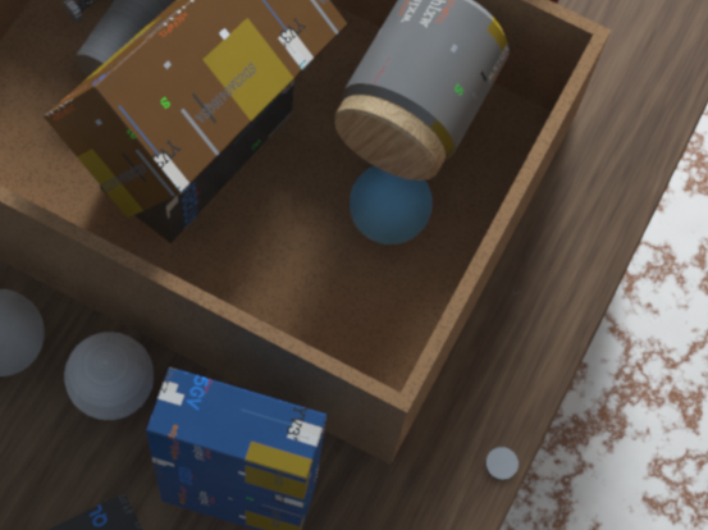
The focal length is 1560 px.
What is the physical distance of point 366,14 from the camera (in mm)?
1146

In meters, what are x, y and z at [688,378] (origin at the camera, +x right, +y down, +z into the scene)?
(0.434, 0.147, 2.011)

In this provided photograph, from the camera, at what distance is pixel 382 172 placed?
1049 mm

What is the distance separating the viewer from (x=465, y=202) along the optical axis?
110.2 cm

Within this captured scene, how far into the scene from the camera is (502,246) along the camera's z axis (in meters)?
1.04

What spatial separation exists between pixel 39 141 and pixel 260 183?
15.8 cm

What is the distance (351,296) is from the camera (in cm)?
107.1

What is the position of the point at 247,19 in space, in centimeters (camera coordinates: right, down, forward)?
(-6.7, -15.6, 98.8)

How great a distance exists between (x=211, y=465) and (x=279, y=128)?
312mm

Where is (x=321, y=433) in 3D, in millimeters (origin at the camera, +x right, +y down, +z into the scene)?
(-18, 95, 879)

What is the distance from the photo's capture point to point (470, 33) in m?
1.00

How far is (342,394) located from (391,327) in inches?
4.82

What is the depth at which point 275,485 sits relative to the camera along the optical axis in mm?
887

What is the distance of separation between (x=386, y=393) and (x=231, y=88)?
214 mm

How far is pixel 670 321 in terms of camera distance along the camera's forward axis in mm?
2039

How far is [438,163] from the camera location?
1.00m
